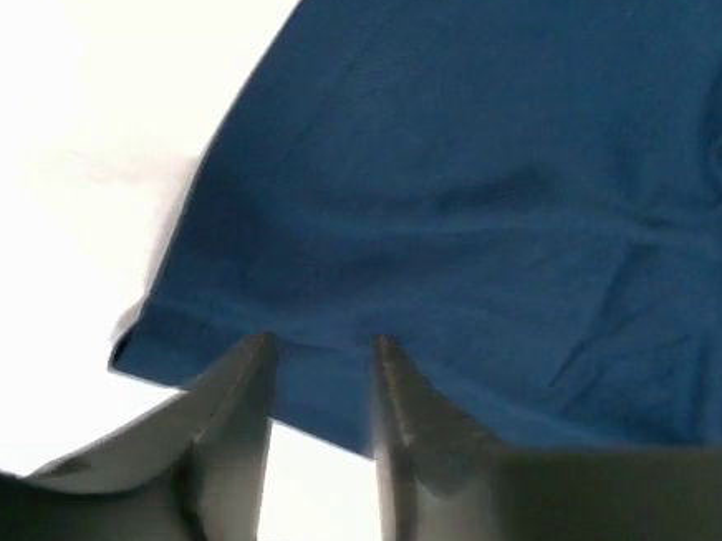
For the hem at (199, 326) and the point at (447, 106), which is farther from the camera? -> The hem at (199, 326).
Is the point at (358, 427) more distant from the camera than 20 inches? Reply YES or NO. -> NO.
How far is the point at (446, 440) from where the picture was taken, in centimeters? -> 8.4 centimeters.
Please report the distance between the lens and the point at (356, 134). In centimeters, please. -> 18.9 centimeters.
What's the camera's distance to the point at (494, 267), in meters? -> 0.234 meters.
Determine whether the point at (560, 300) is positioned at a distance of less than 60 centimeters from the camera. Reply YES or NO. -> YES.
